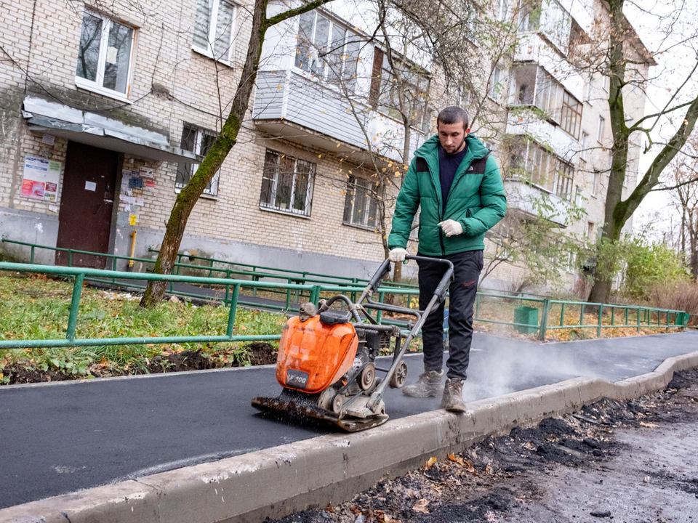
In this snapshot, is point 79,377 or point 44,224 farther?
point 44,224

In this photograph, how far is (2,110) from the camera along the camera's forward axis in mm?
12539

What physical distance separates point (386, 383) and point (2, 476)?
6.90 feet

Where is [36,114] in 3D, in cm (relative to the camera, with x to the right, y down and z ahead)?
(-598, -282, 1270)

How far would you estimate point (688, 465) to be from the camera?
480cm

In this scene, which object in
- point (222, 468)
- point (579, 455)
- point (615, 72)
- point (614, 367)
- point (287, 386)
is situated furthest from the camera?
point (615, 72)

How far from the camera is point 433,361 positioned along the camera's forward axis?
5.10 m

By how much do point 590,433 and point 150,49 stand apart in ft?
42.5

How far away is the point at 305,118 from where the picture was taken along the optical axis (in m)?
16.6

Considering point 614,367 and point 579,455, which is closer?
point 579,455

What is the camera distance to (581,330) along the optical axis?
1451cm

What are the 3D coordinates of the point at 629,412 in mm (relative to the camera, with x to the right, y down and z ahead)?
(2931, 1585, 6934)

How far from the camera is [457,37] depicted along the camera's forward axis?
1091 cm

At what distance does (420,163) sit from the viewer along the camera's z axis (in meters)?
4.83

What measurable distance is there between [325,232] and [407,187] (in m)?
14.8

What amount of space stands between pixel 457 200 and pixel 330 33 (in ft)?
45.3

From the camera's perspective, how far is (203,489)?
2.74 m

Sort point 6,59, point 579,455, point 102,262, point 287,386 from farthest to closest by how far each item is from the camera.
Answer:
point 102,262 → point 6,59 → point 579,455 → point 287,386

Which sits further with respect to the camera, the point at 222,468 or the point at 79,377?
the point at 79,377

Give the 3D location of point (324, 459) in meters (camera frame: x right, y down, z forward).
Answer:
(-0.12, 1.01, 3.37)

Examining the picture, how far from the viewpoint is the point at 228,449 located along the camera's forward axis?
341 cm

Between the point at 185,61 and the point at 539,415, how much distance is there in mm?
12960

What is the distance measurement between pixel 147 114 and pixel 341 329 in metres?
12.8
